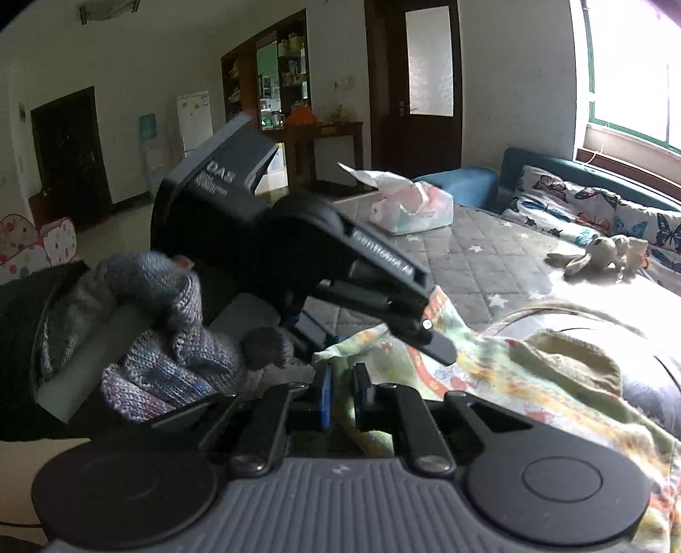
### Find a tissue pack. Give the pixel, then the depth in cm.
(409, 209), 48 centimeters

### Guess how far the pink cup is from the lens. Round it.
Can't see any pink cup

